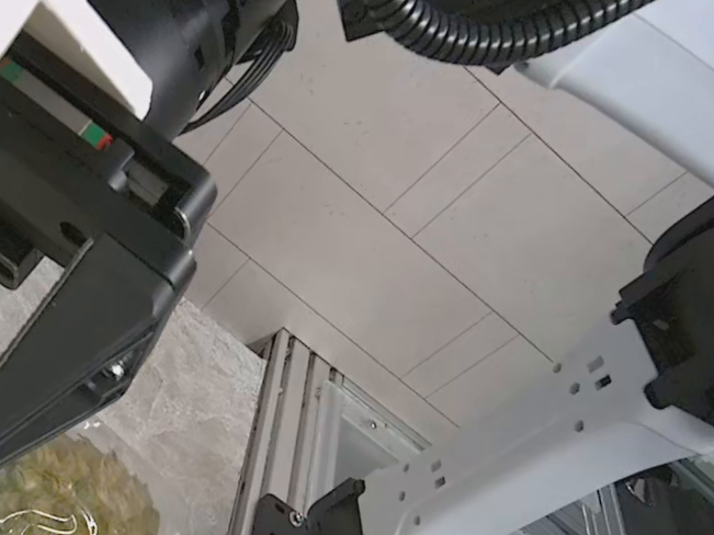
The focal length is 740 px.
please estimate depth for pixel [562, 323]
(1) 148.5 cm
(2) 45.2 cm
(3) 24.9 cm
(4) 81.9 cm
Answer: 4
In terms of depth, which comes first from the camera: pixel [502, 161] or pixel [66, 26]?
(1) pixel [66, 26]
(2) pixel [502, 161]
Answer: 1
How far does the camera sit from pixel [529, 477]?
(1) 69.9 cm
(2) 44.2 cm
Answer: 2
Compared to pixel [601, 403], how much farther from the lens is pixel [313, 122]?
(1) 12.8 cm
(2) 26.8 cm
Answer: 2
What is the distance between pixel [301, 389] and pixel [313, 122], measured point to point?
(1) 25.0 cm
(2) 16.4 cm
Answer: 1
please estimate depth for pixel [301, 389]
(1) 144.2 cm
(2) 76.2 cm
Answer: 2
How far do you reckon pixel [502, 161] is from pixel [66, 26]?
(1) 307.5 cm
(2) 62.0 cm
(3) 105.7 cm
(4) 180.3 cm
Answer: 2
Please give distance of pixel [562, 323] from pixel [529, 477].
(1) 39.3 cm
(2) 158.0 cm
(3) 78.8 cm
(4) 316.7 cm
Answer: 1
